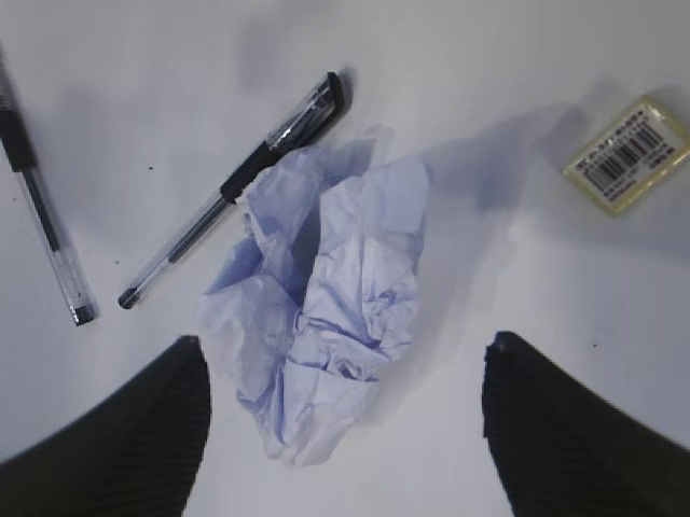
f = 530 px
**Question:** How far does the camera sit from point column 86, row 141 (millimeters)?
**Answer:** It's roughly 258 mm from the lens.

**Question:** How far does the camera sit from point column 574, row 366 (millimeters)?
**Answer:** It's roughly 187 mm from the lens.

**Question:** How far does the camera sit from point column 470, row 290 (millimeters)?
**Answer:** It's roughly 197 mm from the lens.

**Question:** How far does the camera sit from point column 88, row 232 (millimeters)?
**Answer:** It's roughly 268 mm from the lens.

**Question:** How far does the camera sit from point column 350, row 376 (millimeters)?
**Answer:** It's roughly 176 mm from the lens.

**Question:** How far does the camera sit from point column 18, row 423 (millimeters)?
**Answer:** It's roughly 318 mm from the lens.

